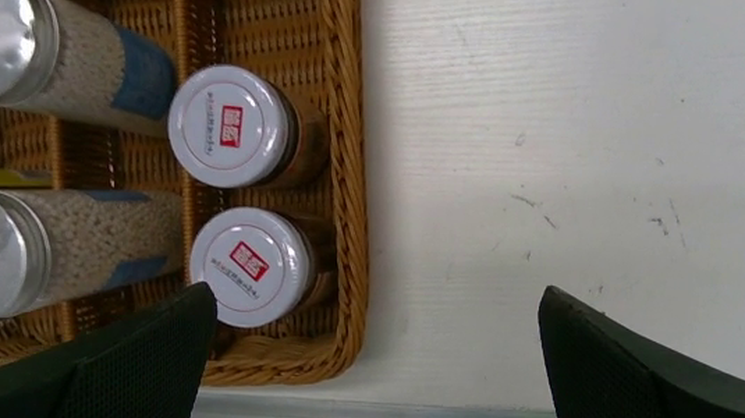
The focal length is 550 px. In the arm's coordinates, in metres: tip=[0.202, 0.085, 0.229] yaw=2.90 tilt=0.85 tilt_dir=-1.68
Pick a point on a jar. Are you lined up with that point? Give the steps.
Jar: at (238, 134)
Where the gripper would land if lowered straight down: (440, 245)
Offset right in the picture ~ -0.093 m
Offset up in the picture ~ 0.061 m
Picture right, in the arm's axes = (cos(yaw), sin(yaw)) = (cos(2.90), sin(2.90)) = (-0.971, 0.239)
Picture up, in the arm's axes = (-sin(yaw), cos(yaw)) = (-0.239, -0.971)
Move = offset right * picture right + offset up * picture up = -0.093 * (-0.971, 0.239) + 0.061 * (-0.239, -0.971) = (0.076, -0.081) m
Goal = tip + move = (0.202, 0.085) + (0.076, -0.081) = (0.278, 0.004) m
Distance to move = sqrt(0.076**2 + (-0.081)**2) = 0.111 m
Lined up (within 0.02 m)? 0.111 >= 0.02, so no
